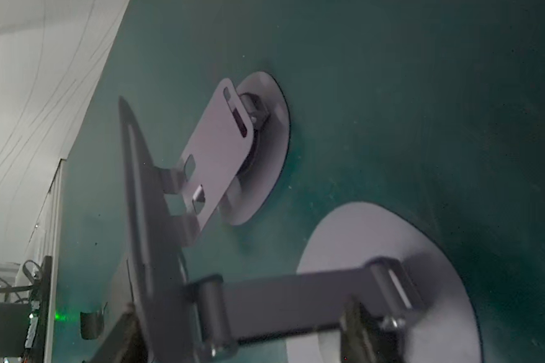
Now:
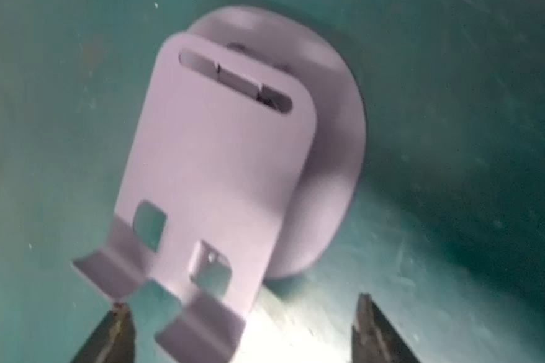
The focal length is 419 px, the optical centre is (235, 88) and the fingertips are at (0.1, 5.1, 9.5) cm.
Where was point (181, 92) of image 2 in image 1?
[218, 109]
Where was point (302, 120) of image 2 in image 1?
[247, 143]
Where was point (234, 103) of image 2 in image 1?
[231, 123]
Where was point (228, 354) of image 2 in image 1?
[190, 242]
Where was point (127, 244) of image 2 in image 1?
[180, 172]
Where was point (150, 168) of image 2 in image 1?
[198, 140]
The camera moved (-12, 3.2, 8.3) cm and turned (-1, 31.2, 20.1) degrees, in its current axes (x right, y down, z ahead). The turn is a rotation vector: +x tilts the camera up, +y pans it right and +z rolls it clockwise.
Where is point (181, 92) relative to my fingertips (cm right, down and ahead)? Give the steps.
In image 1: (218, 109)
Lens distortion: small
With the camera's turn undone = (218, 109) rotated by (1, -31.2, -20.1) degrees = (-27, 156)
Parallax in x = -27 - 181 = -208 px
Pixels from centre = -27 - 235 = -262 px
Depth = (focal length × move right - pixels from centre × move ahead) / parallax = (419 × (-12) - (-262) × 8.3) / (-208) = (-5028 - (-2174.6)) / (-208) = -2853.4 / (-208) = 13.7 cm
Right of the camera = (x - centre x) × depth / focal length = (181 - 235) × 13.7 / 419 = -1.8 cm
Down from the camera = (y - centre y) × depth / focal length = (92 - 88) × 13.7 / 419 = 0.1 cm
From the fingertips = (right, down, depth) - fingertips = (-1.8, 0.1, 13.7) - (0.1, 5.1, 9.5) = (-1.9, -5.0, 4.2) cm
Would the fingertips close on that exact spot? no
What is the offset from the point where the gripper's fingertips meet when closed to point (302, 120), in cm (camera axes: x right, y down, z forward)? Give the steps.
In image 1: (247, 143)
Lens distortion: small
With the camera's turn undone = (247, 143) rotated by (1, -31.2, -20.1) degrees = (24, 178)
Parallax in x = 24 - 302 = -278 px
Pixels from centre = 24 - 235 = -211 px
Depth = (focal length × move right - pixels from centre × move ahead) / parallax = (419 × (-12) - (-211) × 8.3) / (-278) = (-5028 - (-1751.3)) / (-278) = -3276.7 / (-278) = 11.8 cm
Right of the camera = (x - centre x) × depth / focal length = (302 - 235) × 11.8 / 419 = 1.9 cm
Down from the camera = (y - centre y) × depth / focal length = (120 - 88) × 11.8 / 419 = 0.9 cm
From the fingertips = (right, down, depth) - fingertips = (1.9, 0.9, 11.8) - (0.1, 5.1, 9.5) = (1.8, -4.2, 2.3) cm
Would the fingertips close on that exact spot? no
